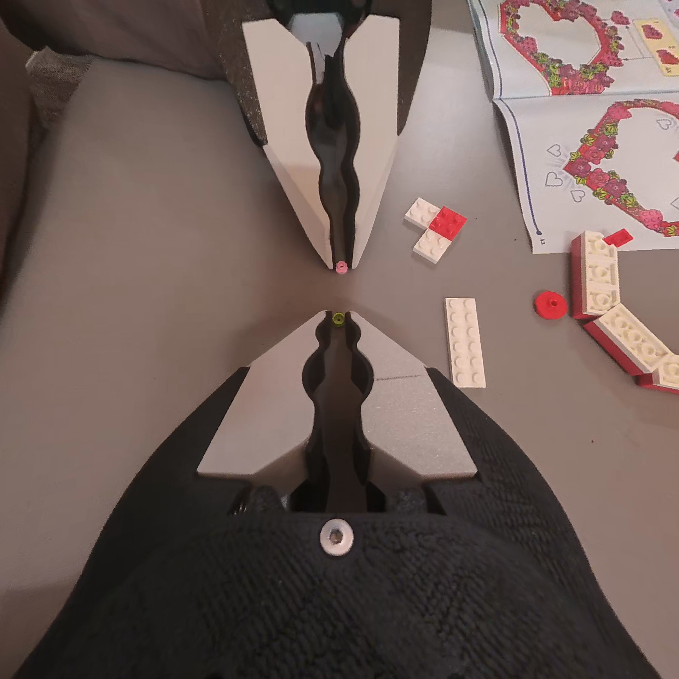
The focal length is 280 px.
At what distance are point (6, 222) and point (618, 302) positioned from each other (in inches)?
13.15

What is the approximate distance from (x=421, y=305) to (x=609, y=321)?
3.62 inches

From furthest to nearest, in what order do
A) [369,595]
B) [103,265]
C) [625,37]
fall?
[625,37] > [103,265] > [369,595]

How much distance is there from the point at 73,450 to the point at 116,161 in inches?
7.11

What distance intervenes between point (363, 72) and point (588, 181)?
15.6 centimetres

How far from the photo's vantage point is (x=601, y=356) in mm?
148

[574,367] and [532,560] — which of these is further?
[574,367]

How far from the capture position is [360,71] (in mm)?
121

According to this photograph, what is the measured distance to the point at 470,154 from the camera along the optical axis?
188 mm

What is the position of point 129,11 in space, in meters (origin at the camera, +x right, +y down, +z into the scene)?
(-0.137, -0.214, 0.185)

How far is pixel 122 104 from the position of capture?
20.5 cm

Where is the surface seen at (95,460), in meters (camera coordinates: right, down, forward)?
(-0.116, 0.058, 0.136)

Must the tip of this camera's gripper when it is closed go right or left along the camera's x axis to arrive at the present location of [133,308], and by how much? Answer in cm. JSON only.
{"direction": "left", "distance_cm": 11.5}

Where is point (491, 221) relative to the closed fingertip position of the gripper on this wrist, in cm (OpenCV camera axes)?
(9.2, -5.8, 2.0)

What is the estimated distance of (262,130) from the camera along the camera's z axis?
0.124 metres

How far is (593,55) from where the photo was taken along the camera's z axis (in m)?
0.209

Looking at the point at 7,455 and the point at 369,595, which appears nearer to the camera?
the point at 369,595

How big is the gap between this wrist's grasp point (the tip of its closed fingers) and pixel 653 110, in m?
0.248

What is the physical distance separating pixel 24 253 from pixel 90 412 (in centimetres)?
11.1

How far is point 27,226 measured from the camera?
0.175 metres

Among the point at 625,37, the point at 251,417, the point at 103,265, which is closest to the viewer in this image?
the point at 251,417

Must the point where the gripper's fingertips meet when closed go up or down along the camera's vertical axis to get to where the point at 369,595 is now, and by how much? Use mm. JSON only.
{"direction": "down", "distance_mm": 53}

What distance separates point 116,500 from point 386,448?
138 millimetres

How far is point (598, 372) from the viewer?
145mm

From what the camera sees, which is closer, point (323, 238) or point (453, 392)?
point (453, 392)

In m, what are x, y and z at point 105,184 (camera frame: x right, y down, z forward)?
(-0.151, -0.100, 0.184)

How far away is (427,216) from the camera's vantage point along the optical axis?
16.9 centimetres
